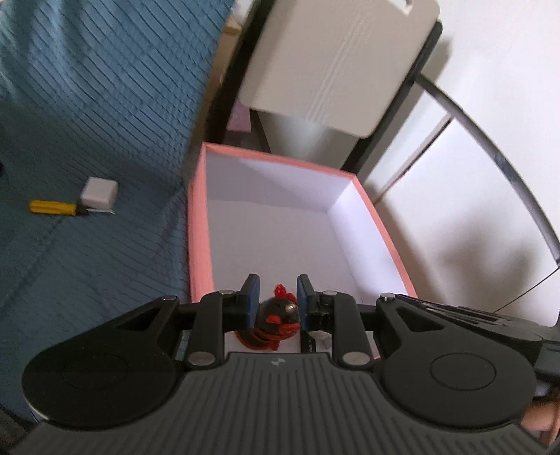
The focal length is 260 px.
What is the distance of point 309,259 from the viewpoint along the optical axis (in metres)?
0.50

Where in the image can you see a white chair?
(335, 59)

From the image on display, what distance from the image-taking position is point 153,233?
1.269ft

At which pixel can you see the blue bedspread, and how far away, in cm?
(87, 87), 26.1 cm

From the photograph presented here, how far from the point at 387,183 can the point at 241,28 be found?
46.5 cm

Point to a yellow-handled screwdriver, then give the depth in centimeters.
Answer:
(56,207), 31.2 centimeters

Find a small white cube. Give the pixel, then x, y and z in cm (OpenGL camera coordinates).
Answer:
(98, 191), at (-29.8, 4.8, -35.6)

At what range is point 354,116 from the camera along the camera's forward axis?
0.48 meters

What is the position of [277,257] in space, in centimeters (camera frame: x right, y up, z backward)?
(-0.5, -6.4, -47.0)

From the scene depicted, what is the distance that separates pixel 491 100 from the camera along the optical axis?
0.36 m

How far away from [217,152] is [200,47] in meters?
0.17

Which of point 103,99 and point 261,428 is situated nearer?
point 261,428

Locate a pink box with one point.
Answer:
(199, 224)

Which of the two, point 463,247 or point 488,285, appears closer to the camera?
point 488,285

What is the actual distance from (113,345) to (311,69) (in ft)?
1.45

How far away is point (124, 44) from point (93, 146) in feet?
0.56

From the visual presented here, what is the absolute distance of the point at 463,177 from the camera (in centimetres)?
43.2

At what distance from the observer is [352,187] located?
0.53m

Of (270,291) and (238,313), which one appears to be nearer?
(238,313)

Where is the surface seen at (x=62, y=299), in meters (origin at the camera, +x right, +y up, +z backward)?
(-0.300, -0.107, -0.257)

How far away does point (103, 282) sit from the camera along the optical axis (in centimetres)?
30.4

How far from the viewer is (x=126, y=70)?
272 mm
